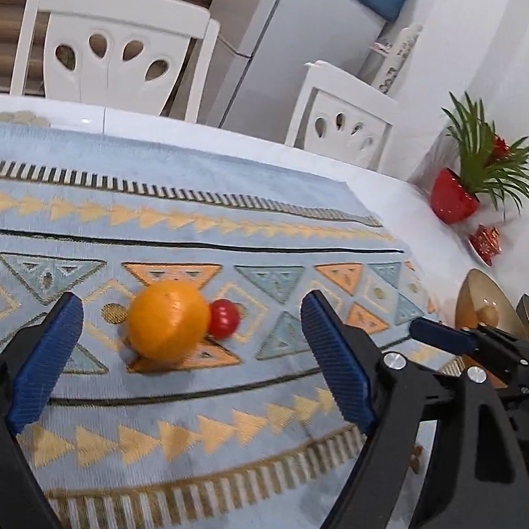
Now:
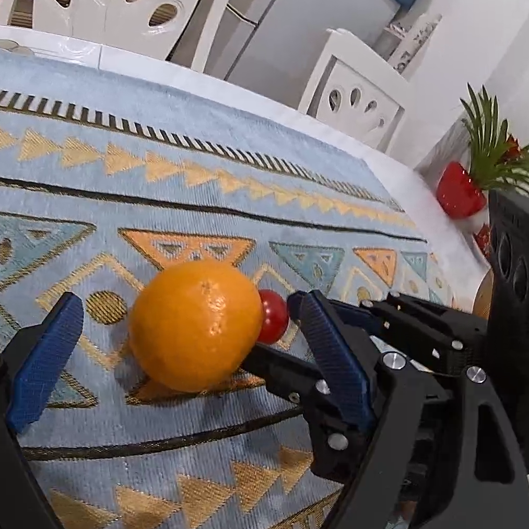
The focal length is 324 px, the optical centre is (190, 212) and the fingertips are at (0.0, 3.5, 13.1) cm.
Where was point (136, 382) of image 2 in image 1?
[133, 359]
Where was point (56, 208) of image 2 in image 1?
[79, 251]
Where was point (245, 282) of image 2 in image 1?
[207, 294]
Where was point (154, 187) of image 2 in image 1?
[146, 231]
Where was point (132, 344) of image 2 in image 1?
[129, 336]
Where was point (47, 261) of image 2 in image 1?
[75, 286]
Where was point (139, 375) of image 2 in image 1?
[135, 355]
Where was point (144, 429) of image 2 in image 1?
[139, 389]
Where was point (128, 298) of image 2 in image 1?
[128, 307]
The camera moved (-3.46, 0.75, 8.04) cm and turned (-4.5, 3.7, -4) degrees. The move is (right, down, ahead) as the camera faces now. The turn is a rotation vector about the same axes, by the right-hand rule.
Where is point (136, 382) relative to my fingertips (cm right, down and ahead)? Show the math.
Same point in image 1: (133, 359)
Lens distortion: large, but it mostly cancels out here
With the camera's turn undone = (133, 359) rotated by (4.5, -3.7, 4) degrees = (104, 326)
Shift in y = 326 − 382 = -56 px
Pixels from centre = 326 − 212 = 114 px
Depth = (focal length × move down − pixels from centre × move ahead) ÷ shift = (324 × 0.75 − 114 × 8.04) ÷ (-56) = (243 − 916.56) ÷ (-56) = -673.56 ÷ (-56) = 12.0 cm
Right of the camera ≈ -2.2 cm
Down from the camera ≈ 7.1 cm
Offset = (right, down, depth) − fingertips = (-2.2, 7.1, 12.0) − (0.0, 3.5, 13.1) = (-2.2, 3.6, -1.1) cm
Would the fingertips close on that exact spot? no
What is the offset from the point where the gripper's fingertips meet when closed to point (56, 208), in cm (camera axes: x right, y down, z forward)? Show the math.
Same point in image 1: (79, 251)
Lens distortion: small
With the camera's turn undone = (79, 251) rotated by (4.5, -3.7, 4) degrees = (54, 217)
Shift in y = 217 − 208 = 9 px, too small to triangulate
Estimated depth ≈ 15.7 cm
Right of the camera ≈ -6.9 cm
Down from the camera ≈ -0.2 cm
Offset = (right, down, depth) − fingertips = (-6.9, -0.2, 15.7) − (0.0, 3.5, 13.1) = (-6.9, -3.7, 2.6) cm
Would the fingertips close on that exact spot? no
